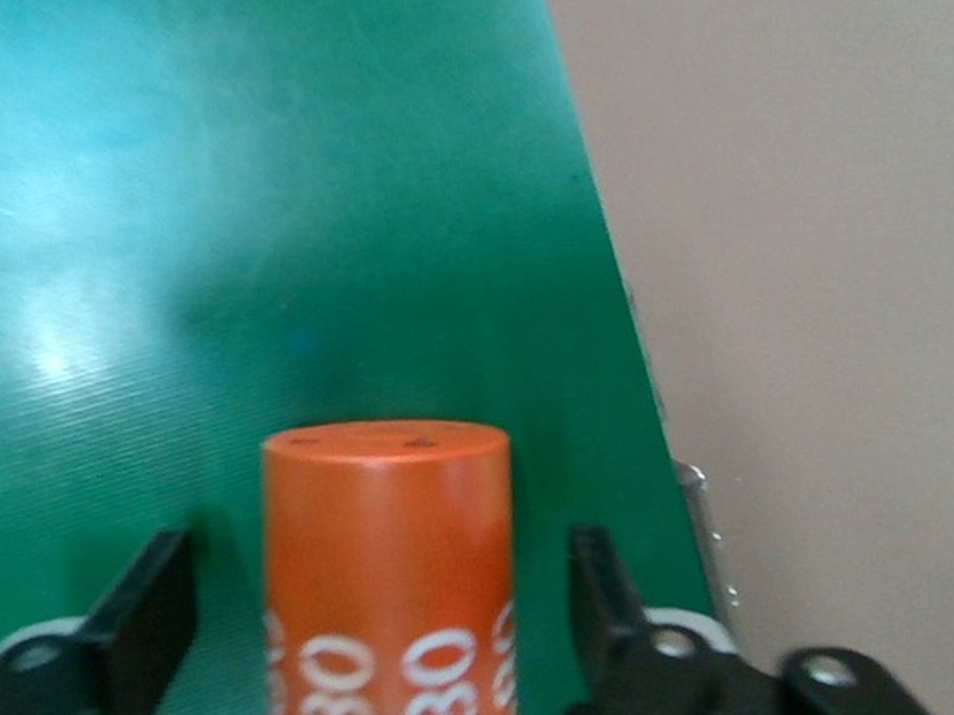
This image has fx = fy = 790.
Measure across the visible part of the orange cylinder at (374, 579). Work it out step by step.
True size ≈ 4.1 cm
Endpoints: (266, 583), (511, 576)
Size in the image = √((511 - 266)² + (583 - 576)²) = 245 px
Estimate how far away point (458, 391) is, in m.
0.169
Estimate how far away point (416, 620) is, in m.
0.118
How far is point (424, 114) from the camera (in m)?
0.170
